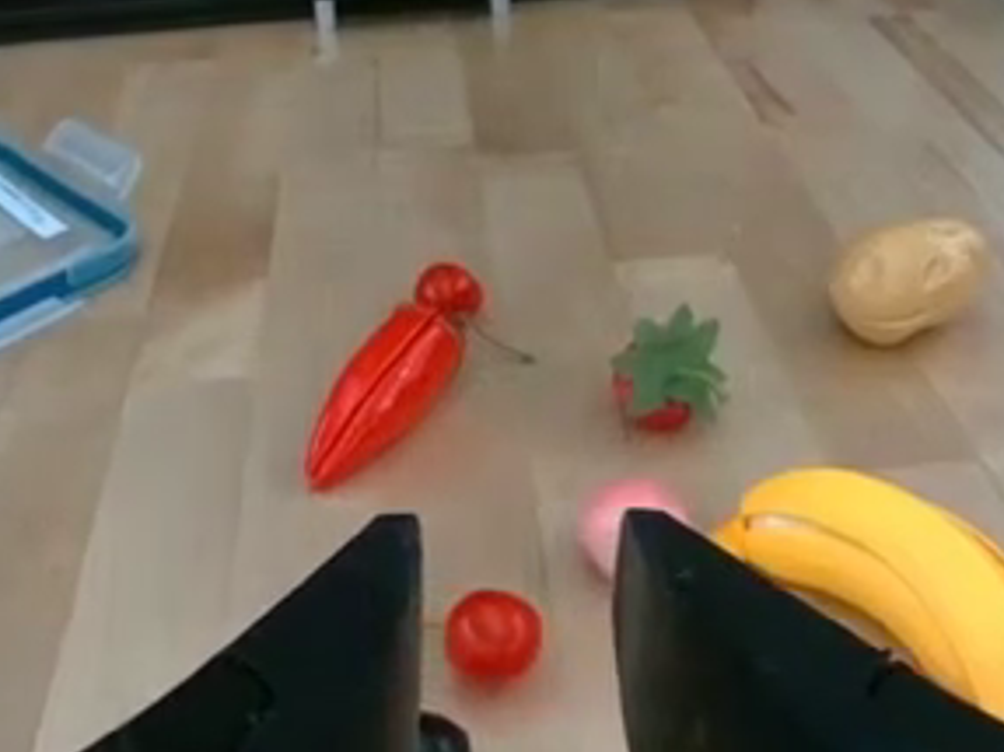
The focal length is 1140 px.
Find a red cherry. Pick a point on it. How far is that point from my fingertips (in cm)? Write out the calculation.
Where the fingertips would meet: at (524, 564), depth ≈ 11.0 cm
Red cherry: at (491, 617), depth ≈ 29.6 cm
Forward = object depth - fingertip depth = 29.6 - 11.0 = 18.6 cm
Right of the fingertips ≈ 0.9 cm
Down from the fingertips ≈ 4.6 cm
Total distance = sqrt(forward^2 + right^2 + down^2) = sqrt(18.6^2 + 0.9^2 + 4.6^2) = 19.2 cm
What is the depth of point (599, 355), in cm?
41.3
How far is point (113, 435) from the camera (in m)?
0.39
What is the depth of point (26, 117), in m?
0.62
